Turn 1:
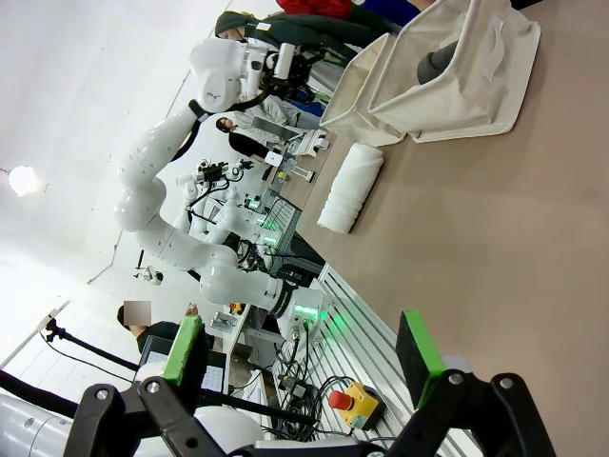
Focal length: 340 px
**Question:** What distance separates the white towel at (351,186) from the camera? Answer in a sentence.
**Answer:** The white towel at (351,186) is at a depth of 74 cm.

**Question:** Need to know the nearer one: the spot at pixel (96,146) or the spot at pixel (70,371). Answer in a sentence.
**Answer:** Looking at the spot at pixel (96,146) and the spot at pixel (70,371), what sits nearer the lens is the spot at pixel (70,371).

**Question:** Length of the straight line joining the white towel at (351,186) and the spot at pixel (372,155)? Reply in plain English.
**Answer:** Straight-line distance, the white towel at (351,186) to the spot at pixel (372,155): 8 cm.

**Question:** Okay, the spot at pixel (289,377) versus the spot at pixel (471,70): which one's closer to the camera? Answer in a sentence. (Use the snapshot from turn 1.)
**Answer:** Between the spot at pixel (289,377) and the spot at pixel (471,70), the one more in the foreground is the spot at pixel (471,70).

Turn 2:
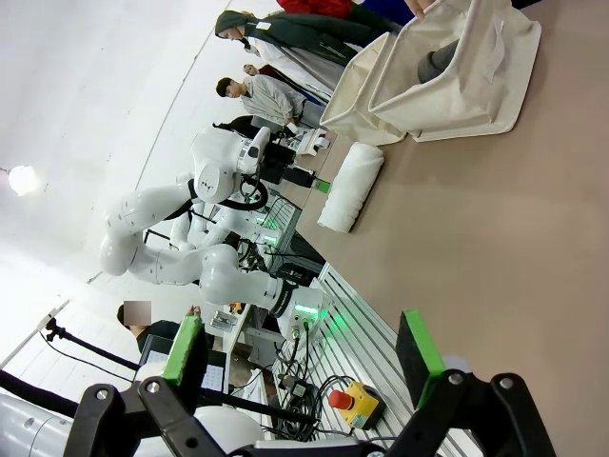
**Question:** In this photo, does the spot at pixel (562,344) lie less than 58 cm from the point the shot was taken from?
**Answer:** yes

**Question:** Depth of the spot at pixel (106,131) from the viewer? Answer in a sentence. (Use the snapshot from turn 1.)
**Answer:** The range from the camera to the spot at pixel (106,131) is 384 cm.

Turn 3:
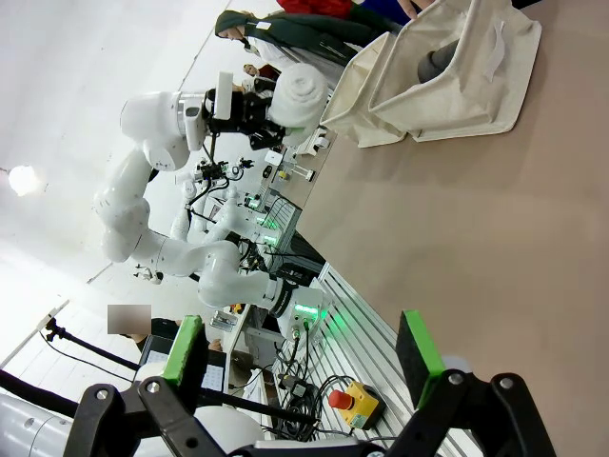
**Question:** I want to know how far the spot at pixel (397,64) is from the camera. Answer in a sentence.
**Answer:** From the viewpoint of this photo, the spot at pixel (397,64) is 61 cm away.

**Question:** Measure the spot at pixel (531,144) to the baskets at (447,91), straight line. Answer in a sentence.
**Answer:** As the crow flies, the spot at pixel (531,144) to the baskets at (447,91) is 13 cm.

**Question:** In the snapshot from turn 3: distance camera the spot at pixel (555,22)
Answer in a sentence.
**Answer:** The distance between the lens and the spot at pixel (555,22) is 34 cm.

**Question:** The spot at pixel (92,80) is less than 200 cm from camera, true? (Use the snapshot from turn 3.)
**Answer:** no

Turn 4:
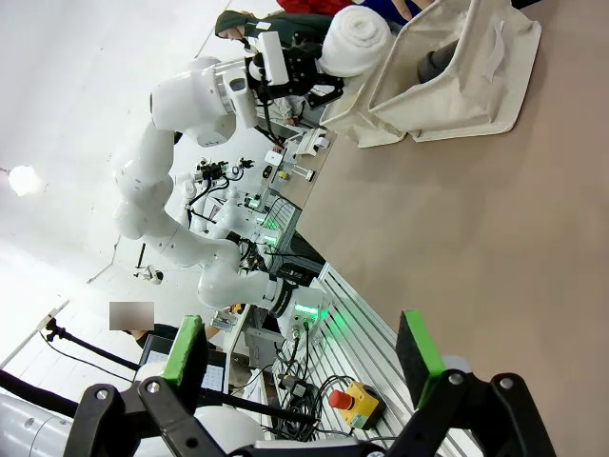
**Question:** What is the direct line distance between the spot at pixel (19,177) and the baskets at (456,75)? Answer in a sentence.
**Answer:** In the real scene, the spot at pixel (19,177) and the baskets at (456,75) are separated by 371 cm, point to point.

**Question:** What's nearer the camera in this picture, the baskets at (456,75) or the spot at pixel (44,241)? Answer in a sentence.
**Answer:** Of the baskets at (456,75) and the spot at pixel (44,241), the lower depth value goes to the baskets at (456,75).

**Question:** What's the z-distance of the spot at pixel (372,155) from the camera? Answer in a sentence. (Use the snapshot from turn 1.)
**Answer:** From where the picture was taken, the spot at pixel (372,155) is about 73 cm away.

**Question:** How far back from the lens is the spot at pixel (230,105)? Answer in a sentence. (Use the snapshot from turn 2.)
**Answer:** From where the picture was taken, the spot at pixel (230,105) is about 431 cm away.

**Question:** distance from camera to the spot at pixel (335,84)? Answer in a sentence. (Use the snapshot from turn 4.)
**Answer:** Relative to the camera, the spot at pixel (335,84) sits at a depth of 53 cm.

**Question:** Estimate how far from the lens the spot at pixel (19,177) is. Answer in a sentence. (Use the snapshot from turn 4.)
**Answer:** The camera sees the spot at pixel (19,177) at a depth of 252 cm.

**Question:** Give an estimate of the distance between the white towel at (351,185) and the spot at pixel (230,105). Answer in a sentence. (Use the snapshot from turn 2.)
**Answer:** The Euclidean distance from the white towel at (351,185) to the spot at pixel (230,105) measures 407 cm.

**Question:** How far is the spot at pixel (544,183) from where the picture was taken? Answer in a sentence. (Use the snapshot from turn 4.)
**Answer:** The distance from the camera to the spot at pixel (544,183) comes out to 32 cm.

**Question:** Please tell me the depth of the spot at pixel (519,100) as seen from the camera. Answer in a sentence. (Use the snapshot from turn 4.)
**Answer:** Measured from the camera, the spot at pixel (519,100) is 38 cm away.

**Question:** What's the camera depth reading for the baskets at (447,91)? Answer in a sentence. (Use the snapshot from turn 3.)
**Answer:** The baskets at (447,91) lie at roughly 39 cm from the camera.

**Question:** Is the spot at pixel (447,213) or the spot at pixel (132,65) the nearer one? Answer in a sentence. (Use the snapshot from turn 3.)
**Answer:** In the comparison between the spot at pixel (447,213) and the spot at pixel (132,65), the closer to the camera is the spot at pixel (447,213).

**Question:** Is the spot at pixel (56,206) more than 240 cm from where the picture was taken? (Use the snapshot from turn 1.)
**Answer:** yes

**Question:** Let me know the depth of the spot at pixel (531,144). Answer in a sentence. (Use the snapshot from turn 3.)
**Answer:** The camera sees the spot at pixel (531,144) at a depth of 35 cm.

